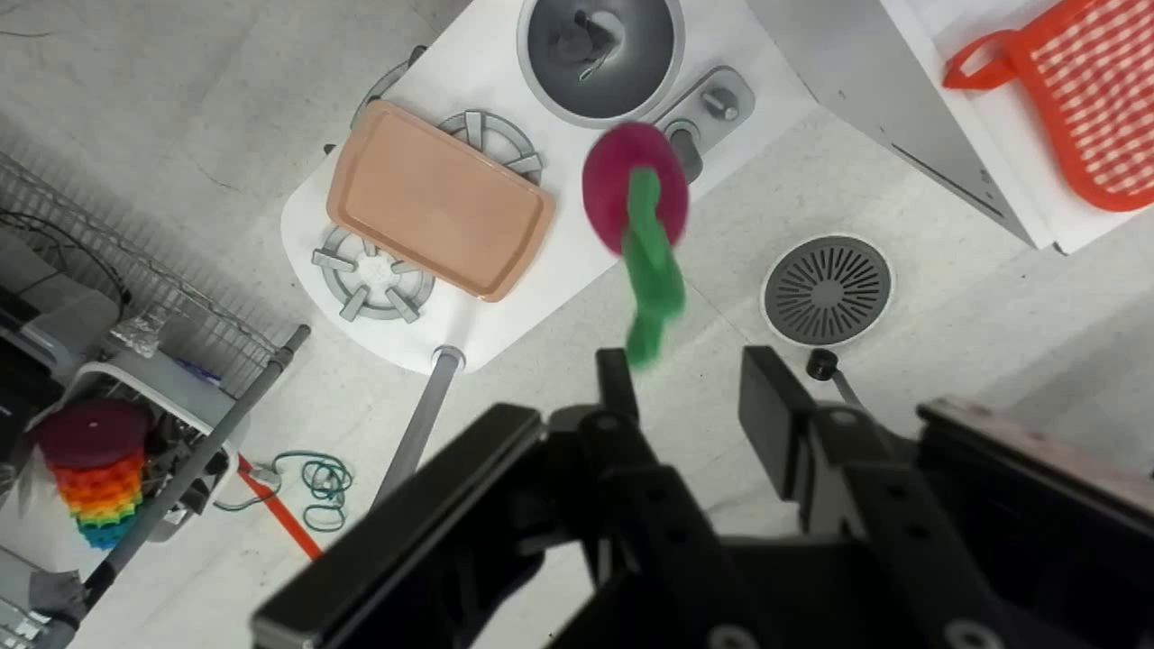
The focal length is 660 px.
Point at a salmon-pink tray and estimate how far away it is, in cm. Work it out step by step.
Location: (441, 199)
Opposite edges: (341, 150), (534, 258)
Span in the image = sqrt((534 - 341)**2 + (258 - 150)**2) = 221 px
Actual span ~ 22.7 cm
Distance from the camera = focal length * actual span / span in the image = 660 * 22.7 / 221 = 67.8 cm
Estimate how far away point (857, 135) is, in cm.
106.7
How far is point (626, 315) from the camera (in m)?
1.27
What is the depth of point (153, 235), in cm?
125.3
